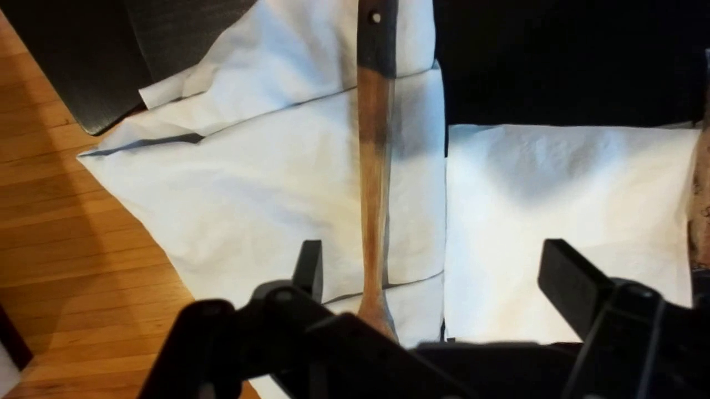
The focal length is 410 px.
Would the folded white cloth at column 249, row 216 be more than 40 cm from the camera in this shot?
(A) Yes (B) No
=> (B)
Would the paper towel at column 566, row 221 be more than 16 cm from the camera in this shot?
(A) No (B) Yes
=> (B)
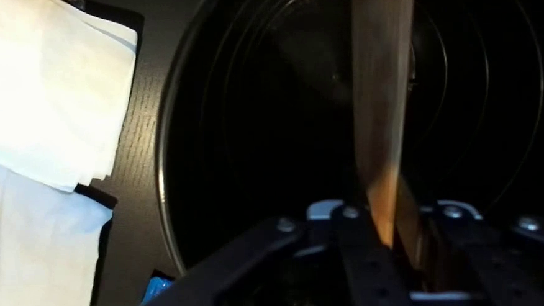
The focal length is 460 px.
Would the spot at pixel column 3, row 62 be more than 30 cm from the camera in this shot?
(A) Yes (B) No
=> (A)
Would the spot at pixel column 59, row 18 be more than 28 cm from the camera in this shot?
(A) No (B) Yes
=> (B)
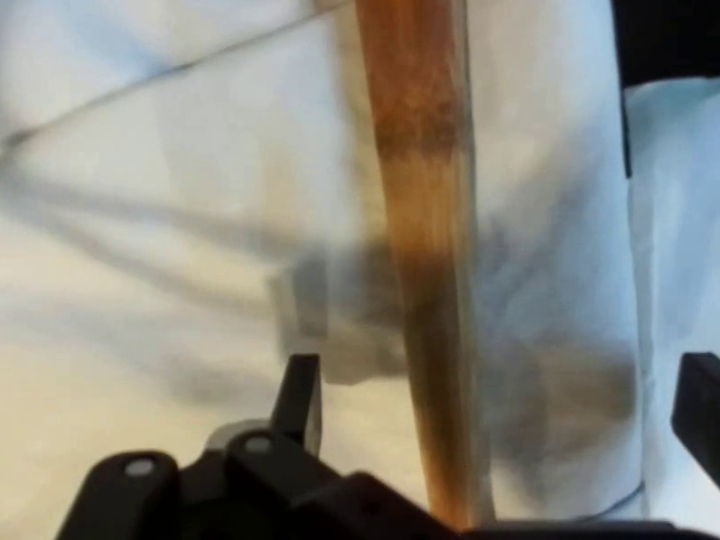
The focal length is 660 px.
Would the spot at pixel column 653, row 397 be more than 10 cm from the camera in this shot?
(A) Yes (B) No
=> (A)
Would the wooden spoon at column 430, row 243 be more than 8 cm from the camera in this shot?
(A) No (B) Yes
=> (B)
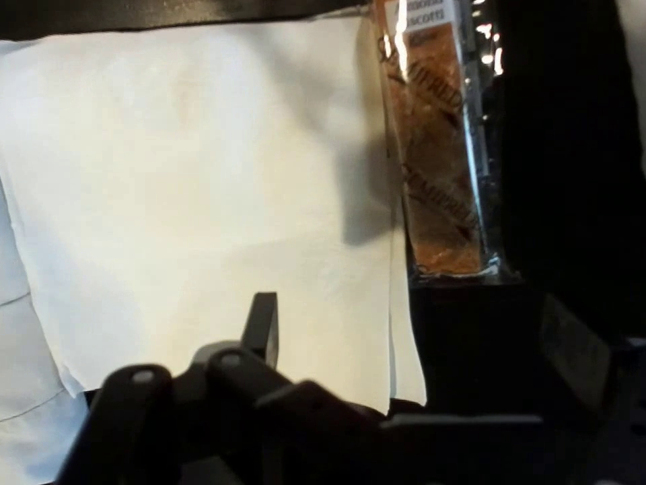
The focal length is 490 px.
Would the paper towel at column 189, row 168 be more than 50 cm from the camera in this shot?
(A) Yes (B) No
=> (B)
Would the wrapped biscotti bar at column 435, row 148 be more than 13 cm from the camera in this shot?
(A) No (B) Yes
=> (B)
